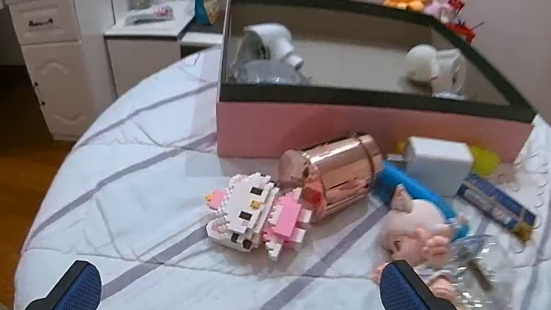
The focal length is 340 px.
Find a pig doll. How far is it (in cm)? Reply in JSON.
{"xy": [416, 230], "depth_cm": 15.9}
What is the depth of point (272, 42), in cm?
28.2
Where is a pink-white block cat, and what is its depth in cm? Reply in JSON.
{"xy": [254, 214], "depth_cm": 17.4}
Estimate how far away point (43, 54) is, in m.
1.031
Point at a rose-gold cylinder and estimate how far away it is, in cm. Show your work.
Location: (333, 178)
Opposite edges: (318, 144), (350, 205)
Apparent span = √((350 - 318)² + (205 - 144)²) = 69 px
Physical span ≈ 4.1 cm
Distance = focal length · physical span / apparent span = 340 · 4.1 / 69 = 20.2 cm
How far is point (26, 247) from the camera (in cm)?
18.2
